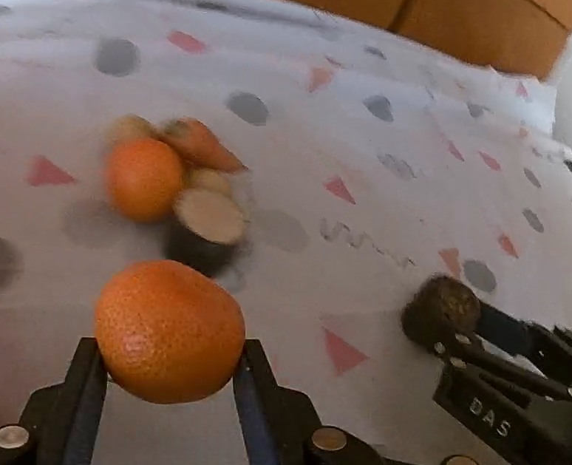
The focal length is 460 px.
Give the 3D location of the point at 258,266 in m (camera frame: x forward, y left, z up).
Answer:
(0.223, 0.014, -0.017)

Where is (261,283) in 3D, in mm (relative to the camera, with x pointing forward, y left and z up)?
(217, 12, -24)

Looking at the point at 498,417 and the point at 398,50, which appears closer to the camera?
the point at 498,417

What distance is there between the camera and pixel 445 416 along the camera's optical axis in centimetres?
21.1

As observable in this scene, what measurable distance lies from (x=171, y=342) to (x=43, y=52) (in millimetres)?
249

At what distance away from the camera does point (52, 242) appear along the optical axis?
17.8 cm

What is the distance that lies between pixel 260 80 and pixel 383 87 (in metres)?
0.12

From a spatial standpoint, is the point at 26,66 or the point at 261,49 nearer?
the point at 26,66

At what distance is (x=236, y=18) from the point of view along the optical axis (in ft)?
1.31

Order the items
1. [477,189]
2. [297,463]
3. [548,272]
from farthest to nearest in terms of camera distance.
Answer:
[477,189], [548,272], [297,463]

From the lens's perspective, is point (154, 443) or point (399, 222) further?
point (399, 222)

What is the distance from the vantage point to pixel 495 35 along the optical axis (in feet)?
1.92

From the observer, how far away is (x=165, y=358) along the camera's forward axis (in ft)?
0.31

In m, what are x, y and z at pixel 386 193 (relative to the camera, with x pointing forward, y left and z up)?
(0.319, -0.072, 0.027)

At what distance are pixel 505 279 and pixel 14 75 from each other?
1.216 ft

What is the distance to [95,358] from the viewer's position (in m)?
0.10

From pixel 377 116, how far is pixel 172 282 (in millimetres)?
323

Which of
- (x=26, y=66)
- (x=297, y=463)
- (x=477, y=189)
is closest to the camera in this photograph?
(x=297, y=463)

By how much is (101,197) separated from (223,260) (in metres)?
0.07

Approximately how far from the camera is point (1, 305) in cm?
14.8

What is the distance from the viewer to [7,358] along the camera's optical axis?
136 millimetres

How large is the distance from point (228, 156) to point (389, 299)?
0.385ft

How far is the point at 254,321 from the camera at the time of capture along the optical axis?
20.0 centimetres
